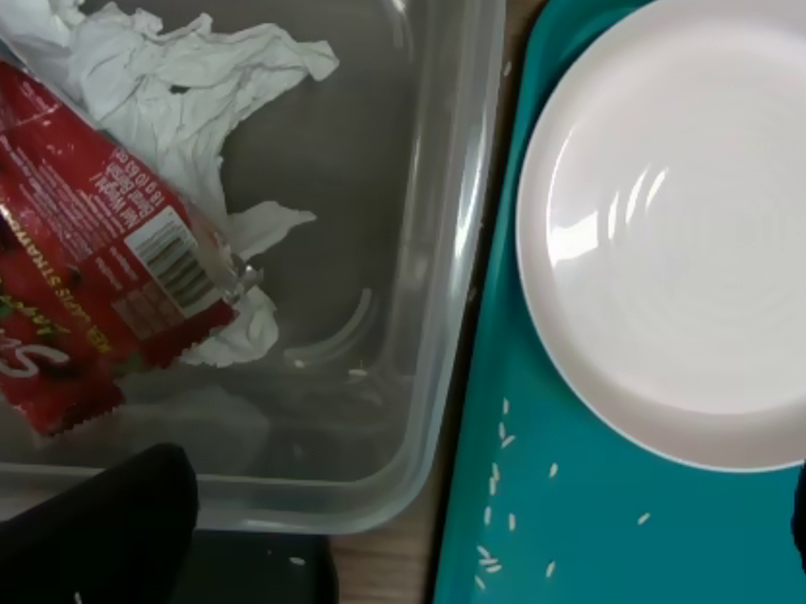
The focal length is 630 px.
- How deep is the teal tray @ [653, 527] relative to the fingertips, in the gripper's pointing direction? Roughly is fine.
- About 11 centimetres.
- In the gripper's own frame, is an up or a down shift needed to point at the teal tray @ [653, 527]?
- Down.
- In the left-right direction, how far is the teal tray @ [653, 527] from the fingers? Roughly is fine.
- Right 7 centimetres.
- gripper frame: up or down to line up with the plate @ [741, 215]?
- Down.
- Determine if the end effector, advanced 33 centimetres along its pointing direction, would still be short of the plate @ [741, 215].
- No.
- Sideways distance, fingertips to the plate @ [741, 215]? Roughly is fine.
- Right 10 centimetres.
